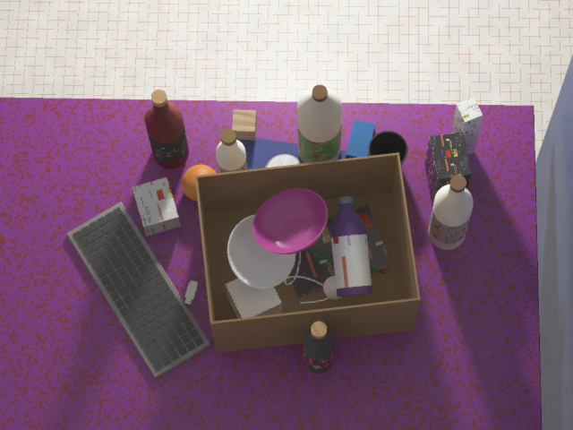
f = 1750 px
1. What depth does the camera see the box @ <467, 123> at (feet)? Leave out the unit.
11.3
2. Compute the depth of the cube @ <244, 124> in camera coordinates. (Unit: feet) Leave out the unit.
11.9
3. I want to know how far the spot at pixel <385, 141> is from the camera. (Unit: feet) Leave out the unit.
11.8
4. Tell me if the spot at pixel <181, 421> is beyond 24 ft from the camera. Return a boolean.
False
5. need distance the cube @ <244, 124> to the spot at pixel <181, 421>
(Unit: feet) Leave out the unit.
2.1
6. How far does the camera sit from the block @ <360, 139> (feet)? Leave out the unit.
11.9
7. Depth estimate for the bottle @ <319, 124>, please. (Unit: feet) Leave out the unit.
11.2
